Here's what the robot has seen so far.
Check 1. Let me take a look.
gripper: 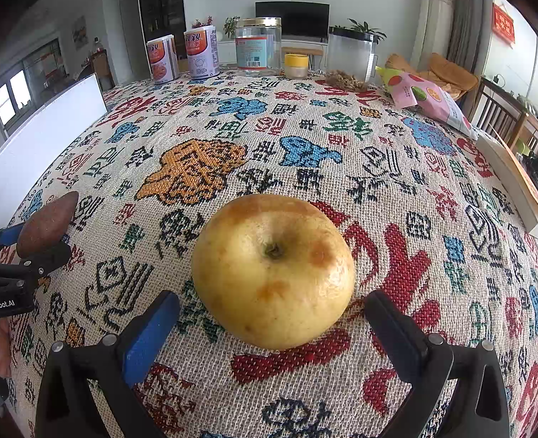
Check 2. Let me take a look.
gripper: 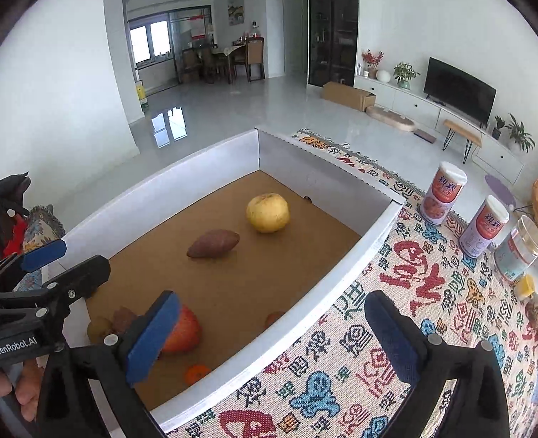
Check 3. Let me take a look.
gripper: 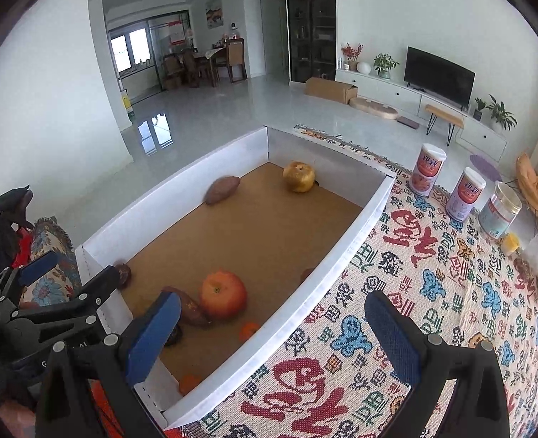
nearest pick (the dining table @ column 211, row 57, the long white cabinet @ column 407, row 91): the long white cabinet
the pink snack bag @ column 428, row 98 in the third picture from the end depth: 247 mm
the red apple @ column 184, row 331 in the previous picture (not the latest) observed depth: 199 mm
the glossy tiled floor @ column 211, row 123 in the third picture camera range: 2110 mm
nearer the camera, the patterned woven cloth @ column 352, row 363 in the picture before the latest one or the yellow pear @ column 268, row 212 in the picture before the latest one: the patterned woven cloth
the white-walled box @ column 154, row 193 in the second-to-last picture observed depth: 327 mm
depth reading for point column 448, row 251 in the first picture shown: 122 mm
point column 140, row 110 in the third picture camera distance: 3054 mm
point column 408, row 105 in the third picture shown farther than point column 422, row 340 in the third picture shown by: 1922 mm
